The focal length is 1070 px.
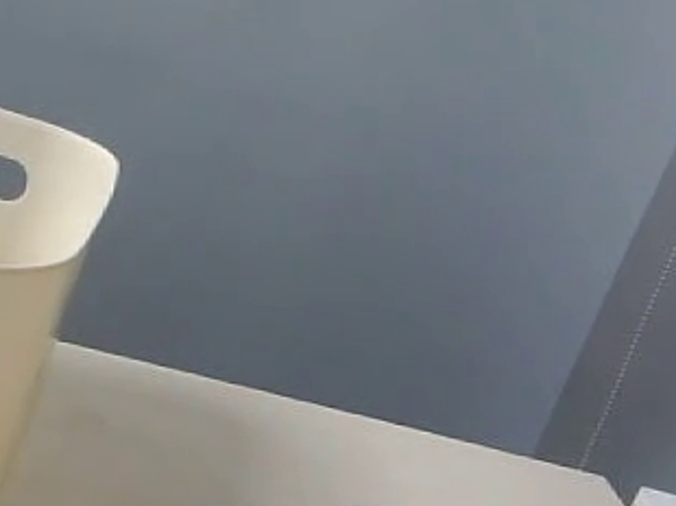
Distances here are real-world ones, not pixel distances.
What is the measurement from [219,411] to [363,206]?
0.394m

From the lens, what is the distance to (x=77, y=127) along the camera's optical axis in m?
0.959

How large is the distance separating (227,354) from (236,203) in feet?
0.507

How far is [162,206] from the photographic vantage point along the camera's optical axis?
99.2 centimetres

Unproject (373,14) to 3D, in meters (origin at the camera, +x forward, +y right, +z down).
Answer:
(0.958, 0.031, -0.209)

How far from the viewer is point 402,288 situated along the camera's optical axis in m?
1.052

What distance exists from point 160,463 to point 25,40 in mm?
487

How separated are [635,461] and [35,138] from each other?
2.608ft

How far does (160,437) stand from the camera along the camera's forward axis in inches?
24.05

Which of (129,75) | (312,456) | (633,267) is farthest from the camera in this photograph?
(633,267)

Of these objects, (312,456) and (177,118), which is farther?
(177,118)

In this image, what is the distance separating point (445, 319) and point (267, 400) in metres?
0.403

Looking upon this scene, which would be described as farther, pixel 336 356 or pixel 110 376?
pixel 336 356

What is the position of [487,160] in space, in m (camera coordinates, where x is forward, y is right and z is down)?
(1.018, 0.140, -0.087)

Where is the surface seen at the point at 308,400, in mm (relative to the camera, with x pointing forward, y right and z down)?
(1078, -30, 149)

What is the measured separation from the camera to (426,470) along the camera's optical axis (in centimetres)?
68.2

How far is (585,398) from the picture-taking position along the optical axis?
3.717ft

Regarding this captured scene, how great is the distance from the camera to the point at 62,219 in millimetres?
605

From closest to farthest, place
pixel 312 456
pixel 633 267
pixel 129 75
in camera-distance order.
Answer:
pixel 312 456 < pixel 129 75 < pixel 633 267

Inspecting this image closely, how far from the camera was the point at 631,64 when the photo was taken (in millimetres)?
1004

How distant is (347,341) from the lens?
3.487 feet

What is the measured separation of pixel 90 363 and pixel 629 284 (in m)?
0.616
